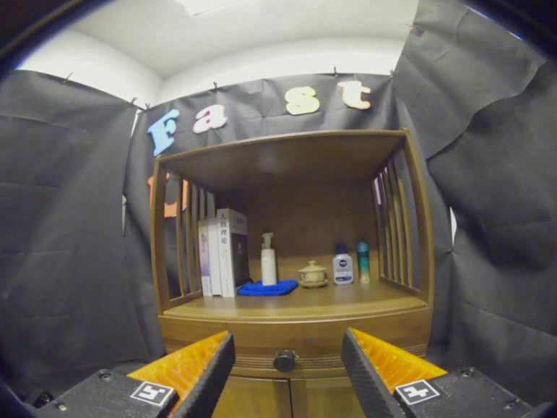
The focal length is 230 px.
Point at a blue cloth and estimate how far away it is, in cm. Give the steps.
Pixel: (252, 289)
Opposite edges: (237, 291), (295, 286)
Size in the image = √((295 - 237)² + (291 - 286)²) = 58 px
True size ≈ 16.5 cm
Depth = focal length · true size / size in the image = 230 · 16.5 / 58 = 65.4 cm
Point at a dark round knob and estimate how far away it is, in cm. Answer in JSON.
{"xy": [285, 363], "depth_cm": 35.0}
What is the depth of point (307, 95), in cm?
92.7
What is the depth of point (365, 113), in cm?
88.7
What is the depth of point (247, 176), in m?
0.651
